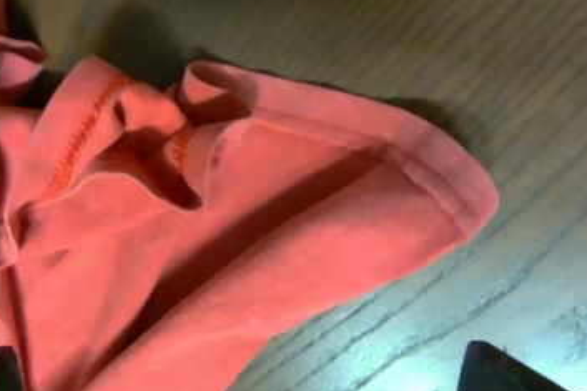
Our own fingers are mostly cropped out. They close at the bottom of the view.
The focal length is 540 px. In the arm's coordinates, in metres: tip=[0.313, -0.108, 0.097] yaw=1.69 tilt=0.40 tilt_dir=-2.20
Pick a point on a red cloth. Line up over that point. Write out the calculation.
Red cloth: pixel (117, 232)
Where the gripper would land: (319, 250)
Error right in the image ≈ -0.082 m
Error up in the image ≈ -0.002 m
Image right, in the arm's axes = (cos(yaw), sin(yaw)) = (cos(1.69), sin(1.69)) = (-0.119, 0.993)
Image up, in the arm's axes = (-sin(yaw), cos(yaw)) = (-0.993, -0.119)
Move = error right × image right + error up × image up = -0.082 × (-0.119, 0.993) + (-0.002) × (-0.993, -0.119) = (0.012, -0.081) m
New position = tip + move = (0.313, -0.108) + (0.012, -0.081) = (0.325, -0.189) m
Length of the move = √(0.012² + (-0.081)²) = 0.082 m
Lined up already (within 0.02 m)? 0.082 ≥ 0.02, so no
